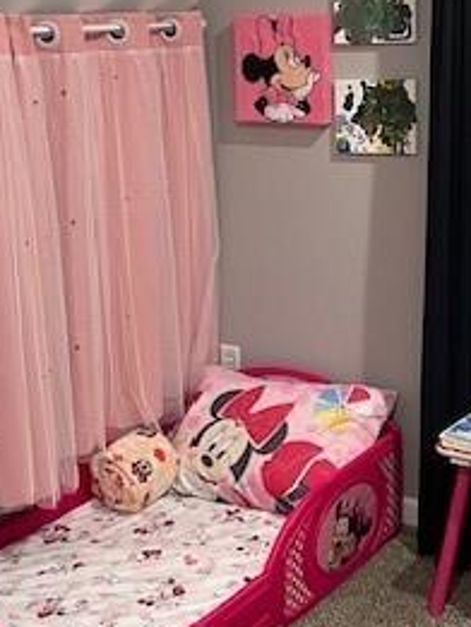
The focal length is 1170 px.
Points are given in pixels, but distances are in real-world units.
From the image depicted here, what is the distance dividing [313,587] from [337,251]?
3.12 feet

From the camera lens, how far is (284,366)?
11.7ft

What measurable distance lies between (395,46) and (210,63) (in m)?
0.63

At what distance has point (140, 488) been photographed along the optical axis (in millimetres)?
3157

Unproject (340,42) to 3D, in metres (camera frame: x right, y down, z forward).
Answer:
(0.29, -0.76, 3.21)

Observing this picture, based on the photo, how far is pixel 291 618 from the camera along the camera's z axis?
9.57 ft

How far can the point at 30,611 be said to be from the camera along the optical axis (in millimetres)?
2686

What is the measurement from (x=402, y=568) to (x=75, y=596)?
0.92m

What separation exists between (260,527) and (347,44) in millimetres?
1322

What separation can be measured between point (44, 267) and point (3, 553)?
0.71 metres

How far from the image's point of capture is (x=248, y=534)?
302 cm

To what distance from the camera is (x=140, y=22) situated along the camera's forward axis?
3.16m

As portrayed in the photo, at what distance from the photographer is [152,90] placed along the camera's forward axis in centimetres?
322

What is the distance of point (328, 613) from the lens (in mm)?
2963

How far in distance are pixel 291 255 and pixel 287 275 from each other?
0.06 metres

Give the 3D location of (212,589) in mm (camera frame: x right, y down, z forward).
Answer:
(-50, 632, 2765)

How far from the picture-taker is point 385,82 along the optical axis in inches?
124

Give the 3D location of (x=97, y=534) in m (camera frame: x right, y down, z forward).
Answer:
(-0.35, 0.56, 3.06)
